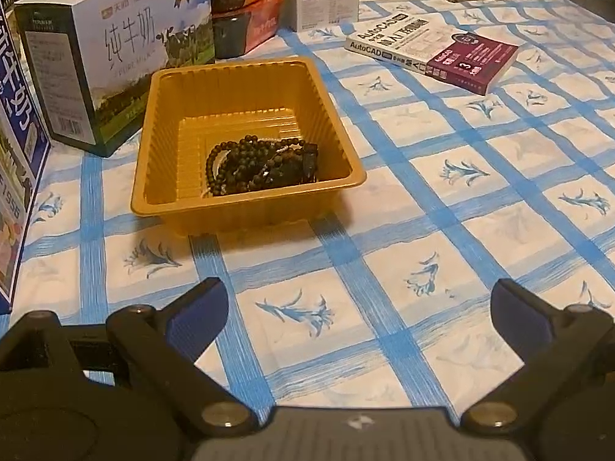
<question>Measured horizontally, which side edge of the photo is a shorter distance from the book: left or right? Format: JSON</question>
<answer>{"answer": "right"}</answer>
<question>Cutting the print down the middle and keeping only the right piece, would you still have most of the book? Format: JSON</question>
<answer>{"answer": "yes"}</answer>
